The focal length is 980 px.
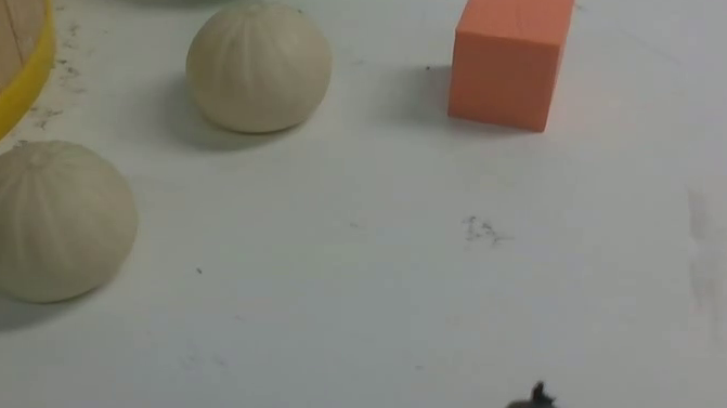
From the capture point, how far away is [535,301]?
0.956ft

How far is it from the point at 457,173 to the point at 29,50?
161 millimetres

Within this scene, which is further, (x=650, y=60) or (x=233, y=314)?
(x=650, y=60)

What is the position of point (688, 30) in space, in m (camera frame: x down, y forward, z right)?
(-0.066, 0.393, 0.122)

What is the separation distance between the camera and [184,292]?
0.291 metres

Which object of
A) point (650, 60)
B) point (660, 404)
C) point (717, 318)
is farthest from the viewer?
point (650, 60)

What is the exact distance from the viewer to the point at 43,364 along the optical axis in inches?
10.66

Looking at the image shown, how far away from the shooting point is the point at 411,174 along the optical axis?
1.088ft

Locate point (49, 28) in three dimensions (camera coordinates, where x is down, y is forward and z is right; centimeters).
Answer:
(-6.9, 37.6, -12.2)

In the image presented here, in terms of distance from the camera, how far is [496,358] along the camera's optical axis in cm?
27.6

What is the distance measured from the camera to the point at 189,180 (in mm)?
329

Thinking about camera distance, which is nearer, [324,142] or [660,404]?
[660,404]

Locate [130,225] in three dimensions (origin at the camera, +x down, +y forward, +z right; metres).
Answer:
(0.006, 0.288, -0.069)

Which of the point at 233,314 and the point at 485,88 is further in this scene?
the point at 485,88

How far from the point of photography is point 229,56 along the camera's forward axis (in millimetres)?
327

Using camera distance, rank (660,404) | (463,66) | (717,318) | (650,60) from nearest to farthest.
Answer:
(660,404)
(717,318)
(463,66)
(650,60)

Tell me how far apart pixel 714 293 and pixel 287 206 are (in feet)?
0.425

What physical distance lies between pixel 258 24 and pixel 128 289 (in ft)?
0.330

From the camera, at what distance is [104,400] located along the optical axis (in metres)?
0.262

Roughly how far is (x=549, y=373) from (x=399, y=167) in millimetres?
94

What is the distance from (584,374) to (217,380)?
10.0cm

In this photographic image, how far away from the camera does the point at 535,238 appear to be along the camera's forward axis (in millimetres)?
310

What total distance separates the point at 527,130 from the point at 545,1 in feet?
0.143
